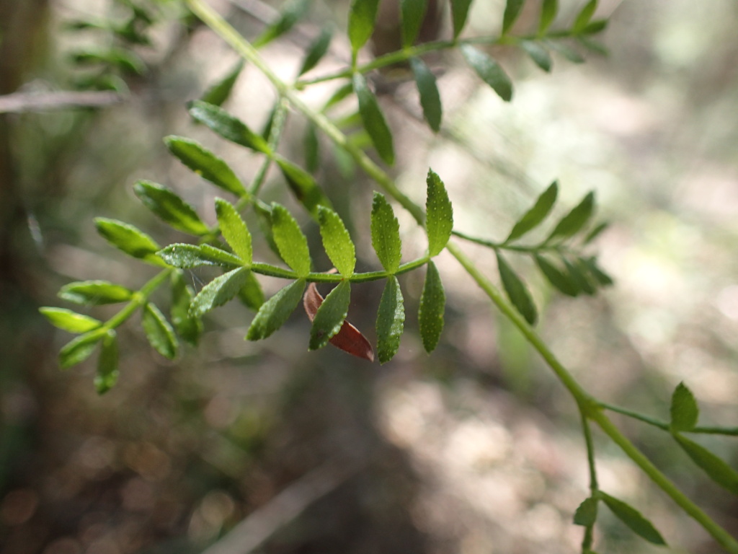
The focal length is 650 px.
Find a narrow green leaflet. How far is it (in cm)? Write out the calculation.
Pixel: (374, 120)
Edges: (355, 73), (391, 164)
Size in the image = √((391 - 355)² + (164 - 73)²) = 98 px
Real size ≈ 1.4 cm
Depth = focal length × real size / size in the image = 650 × 1.4 / 98 = 9.3 cm
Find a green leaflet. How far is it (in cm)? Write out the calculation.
Pixel: (432, 309)
Edges: (429, 352), (433, 263)
Size in the image = √((433 - 429)² + (352 - 263)²) = 89 px
Real size ≈ 1.0 cm
Depth = focal length × real size / size in the image = 650 × 1.0 / 89 = 7.3 cm
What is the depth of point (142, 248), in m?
0.087
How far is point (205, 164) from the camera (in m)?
0.089
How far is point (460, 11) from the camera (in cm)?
9.8
